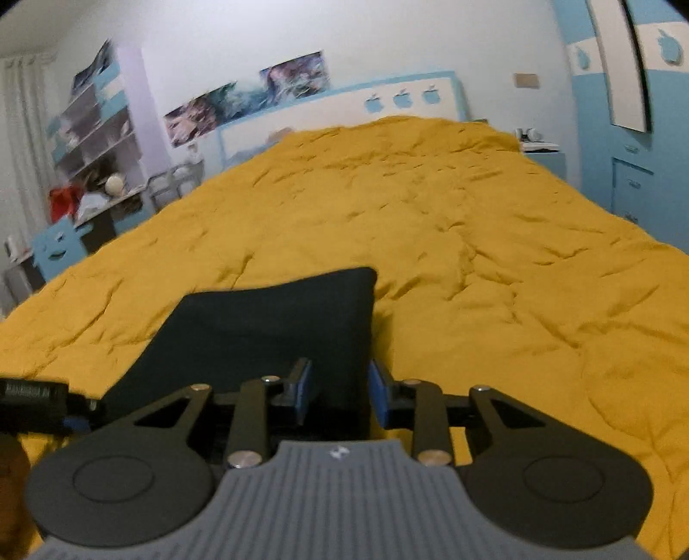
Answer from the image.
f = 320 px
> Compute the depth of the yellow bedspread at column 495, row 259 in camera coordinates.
It's about 0.36 metres away.
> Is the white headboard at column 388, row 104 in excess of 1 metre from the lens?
yes
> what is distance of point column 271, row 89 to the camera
I'd say 1.86 metres.
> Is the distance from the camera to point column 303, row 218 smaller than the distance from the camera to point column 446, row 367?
no
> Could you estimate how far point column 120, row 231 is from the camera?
Roughly 2.12 metres from the viewpoint.
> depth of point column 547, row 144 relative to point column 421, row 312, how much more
About 1.07 metres.
